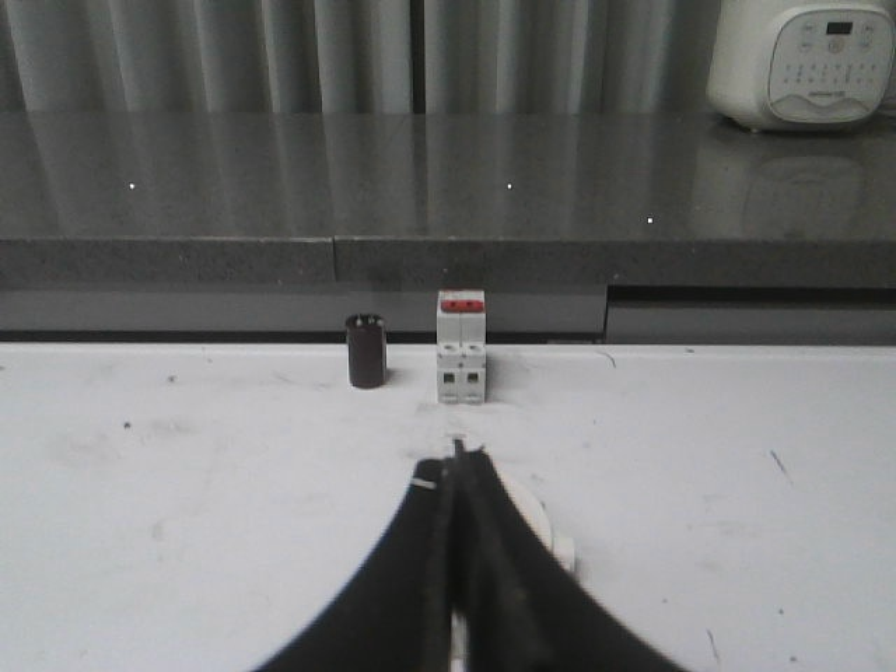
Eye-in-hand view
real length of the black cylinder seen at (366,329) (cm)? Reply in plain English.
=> Measured along its longest side, the black cylinder seen at (366,329) is about 5.6 centimeters.
